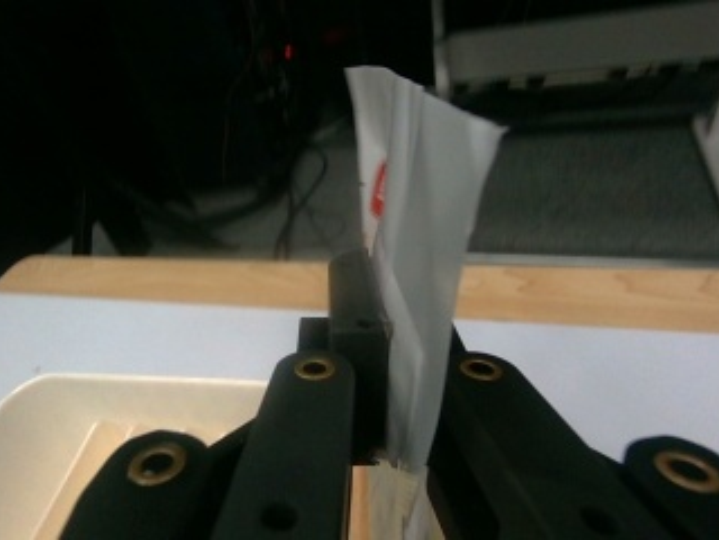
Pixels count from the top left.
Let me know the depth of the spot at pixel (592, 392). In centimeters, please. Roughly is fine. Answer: Looks like 30 cm.
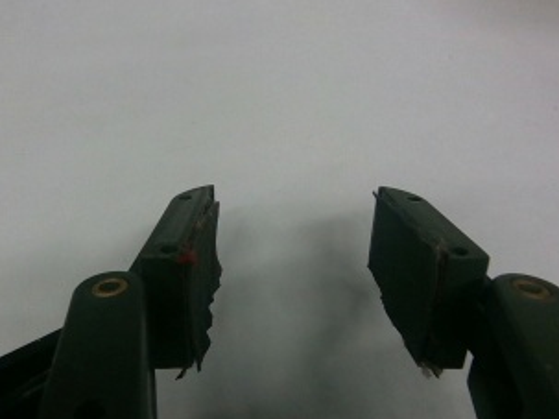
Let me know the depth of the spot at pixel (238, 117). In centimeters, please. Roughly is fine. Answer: Looks like 15 cm.
